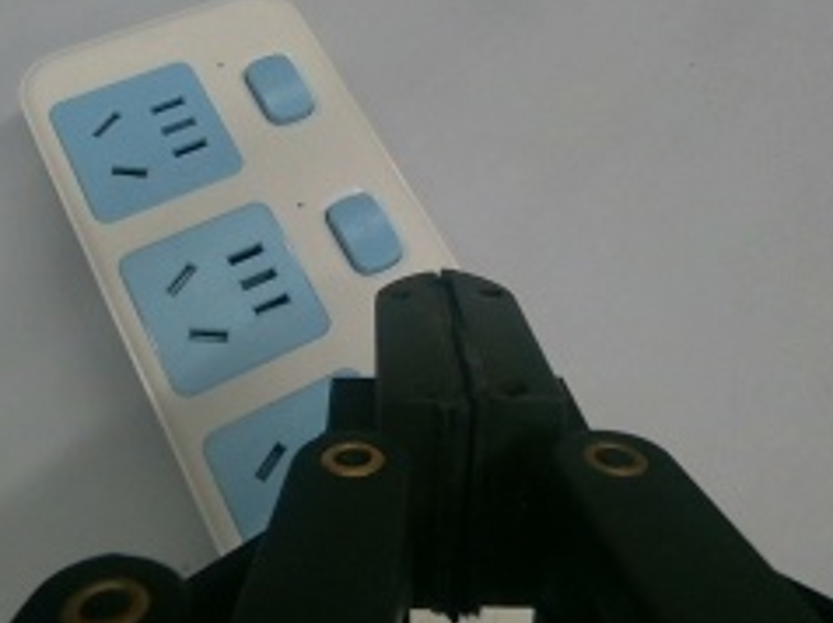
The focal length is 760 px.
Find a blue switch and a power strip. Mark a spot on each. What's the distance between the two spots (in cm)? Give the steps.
Blue switch: at (278, 85), depth ≈ 17.8 cm
Power strip: at (246, 211), depth ≈ 16.5 cm
Offset in the image plane ≈ 3.1 cm
Depth offset = 17.8 - 16.5 = 1.3 cm
Distance = sqrt(offset in the image plane^2 + depth offset^2) = sqrt(3.1^2 + 1.3^2) = 3.4 cm
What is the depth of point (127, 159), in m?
0.168
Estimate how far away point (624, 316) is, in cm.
19.9
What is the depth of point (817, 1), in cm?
25.1
